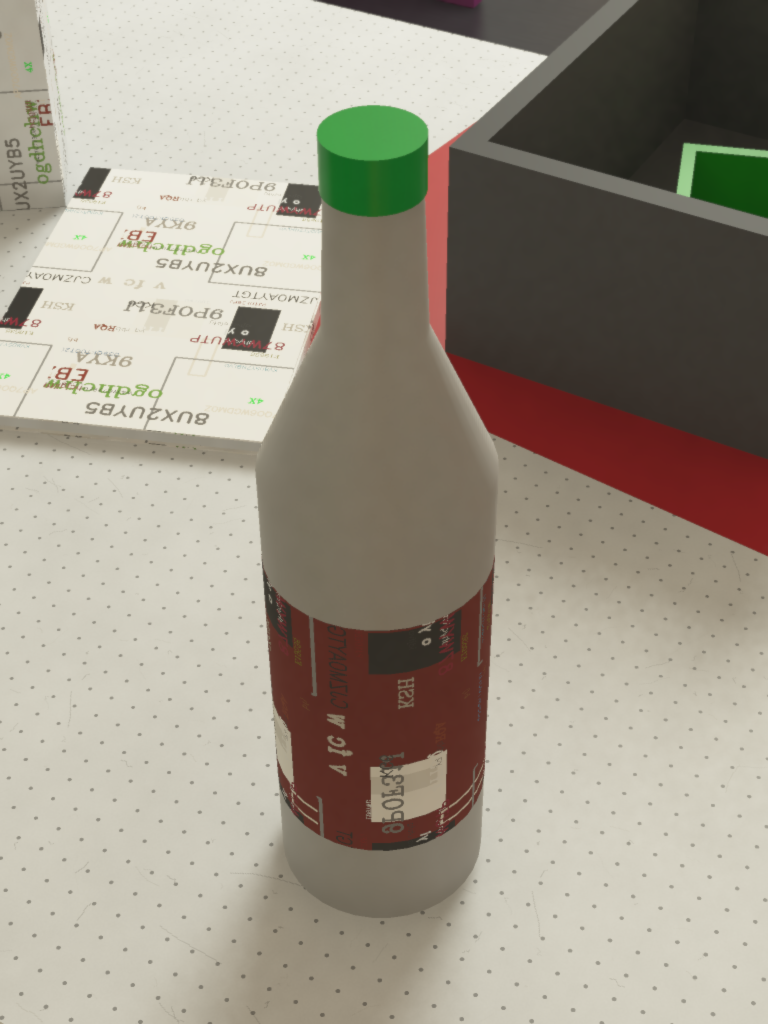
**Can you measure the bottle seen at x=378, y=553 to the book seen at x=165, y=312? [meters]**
Approx. 0.429 m.

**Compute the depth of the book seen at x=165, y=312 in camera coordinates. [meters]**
Approx. 0.903 m.

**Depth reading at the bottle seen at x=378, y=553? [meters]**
Approx. 0.507 m.

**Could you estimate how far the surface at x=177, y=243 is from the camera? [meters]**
Approx. 0.954 m.

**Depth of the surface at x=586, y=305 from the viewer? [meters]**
Approx. 0.825 m.

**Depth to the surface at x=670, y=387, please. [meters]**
Approx. 0.827 m.

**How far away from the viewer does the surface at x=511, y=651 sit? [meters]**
Approx. 0.728 m.

